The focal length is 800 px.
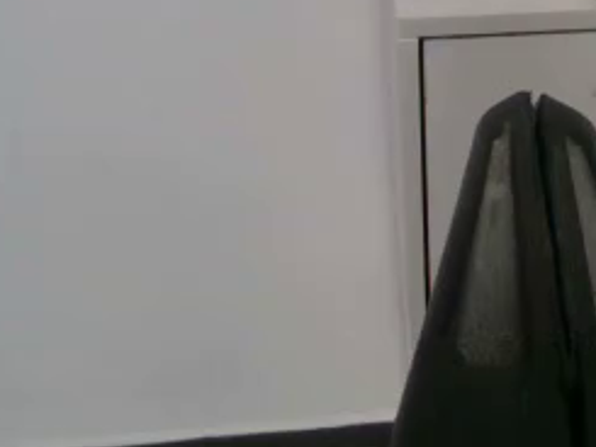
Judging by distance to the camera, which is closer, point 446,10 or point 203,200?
point 446,10

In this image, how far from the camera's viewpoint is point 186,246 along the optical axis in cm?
74.8

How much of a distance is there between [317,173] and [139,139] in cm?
14.5

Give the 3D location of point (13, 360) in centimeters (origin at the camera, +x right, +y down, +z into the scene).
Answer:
(-26.6, 12.9, 84.8)

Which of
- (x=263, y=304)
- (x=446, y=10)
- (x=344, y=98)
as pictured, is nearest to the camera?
(x=446, y=10)

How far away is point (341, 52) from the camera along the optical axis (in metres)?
0.616

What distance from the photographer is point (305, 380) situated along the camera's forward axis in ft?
2.835

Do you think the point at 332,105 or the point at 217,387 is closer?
the point at 332,105

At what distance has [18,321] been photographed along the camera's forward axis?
814 mm

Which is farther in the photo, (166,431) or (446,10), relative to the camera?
(166,431)

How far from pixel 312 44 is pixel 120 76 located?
0.493ft

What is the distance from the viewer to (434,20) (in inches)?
12.06

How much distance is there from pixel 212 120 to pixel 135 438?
16.62 inches

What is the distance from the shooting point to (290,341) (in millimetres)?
825

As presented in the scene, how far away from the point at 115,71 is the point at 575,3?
41.9 centimetres

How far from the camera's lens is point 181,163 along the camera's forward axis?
2.266ft

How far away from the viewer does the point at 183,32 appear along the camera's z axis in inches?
24.32

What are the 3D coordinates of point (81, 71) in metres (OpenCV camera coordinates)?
(-0.161, -0.118, 0.643)

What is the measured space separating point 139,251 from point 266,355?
17.7cm

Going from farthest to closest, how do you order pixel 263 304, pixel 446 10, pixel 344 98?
pixel 263 304
pixel 344 98
pixel 446 10

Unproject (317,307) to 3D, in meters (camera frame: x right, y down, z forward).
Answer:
(0.022, 0.080, 0.793)

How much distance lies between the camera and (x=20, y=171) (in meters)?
0.703

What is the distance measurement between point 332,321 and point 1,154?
329 mm
